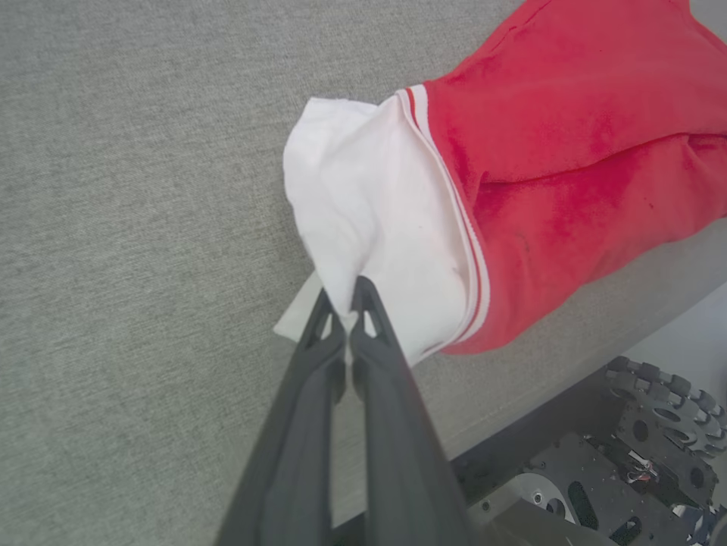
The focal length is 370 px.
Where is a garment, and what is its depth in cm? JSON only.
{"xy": [566, 152], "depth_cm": 20.8}
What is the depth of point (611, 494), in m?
0.449
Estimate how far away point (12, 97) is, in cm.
15.5
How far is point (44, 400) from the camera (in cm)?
13.7
